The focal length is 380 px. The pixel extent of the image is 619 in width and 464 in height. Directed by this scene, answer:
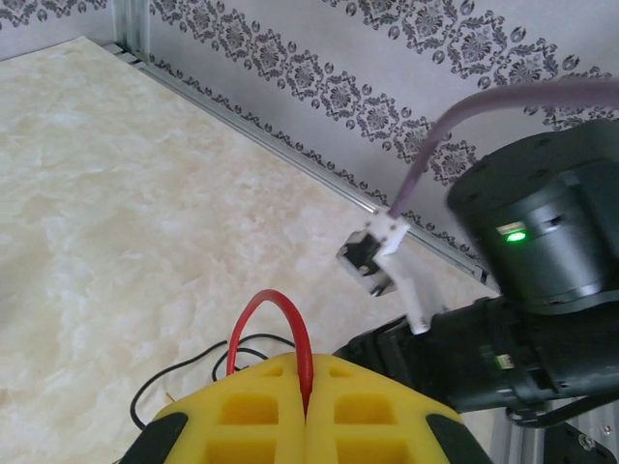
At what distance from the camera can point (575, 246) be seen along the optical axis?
14.2 centimetres

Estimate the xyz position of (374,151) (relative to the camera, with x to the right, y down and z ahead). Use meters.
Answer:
(0.103, -0.121, 0.549)

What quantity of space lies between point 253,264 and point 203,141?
195 mm

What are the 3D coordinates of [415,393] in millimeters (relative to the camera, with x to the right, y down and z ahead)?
(21, 30, 71)

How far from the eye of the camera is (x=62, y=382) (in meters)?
0.283

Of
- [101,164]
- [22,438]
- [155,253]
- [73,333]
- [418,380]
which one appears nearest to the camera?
[418,380]

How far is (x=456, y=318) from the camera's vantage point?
20.9cm

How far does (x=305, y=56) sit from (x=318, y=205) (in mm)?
207

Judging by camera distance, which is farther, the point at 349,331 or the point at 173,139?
the point at 173,139

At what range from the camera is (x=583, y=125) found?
5.96 inches

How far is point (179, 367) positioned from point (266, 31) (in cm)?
44.2

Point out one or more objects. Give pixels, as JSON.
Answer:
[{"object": "red cable", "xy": [298, 327]}]

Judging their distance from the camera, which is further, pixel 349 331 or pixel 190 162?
pixel 190 162

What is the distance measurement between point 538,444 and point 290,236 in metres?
0.323

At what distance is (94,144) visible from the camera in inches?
17.14

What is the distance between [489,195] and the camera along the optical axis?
0.156 m

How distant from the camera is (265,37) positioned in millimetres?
524

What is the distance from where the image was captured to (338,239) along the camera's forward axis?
0.457 meters
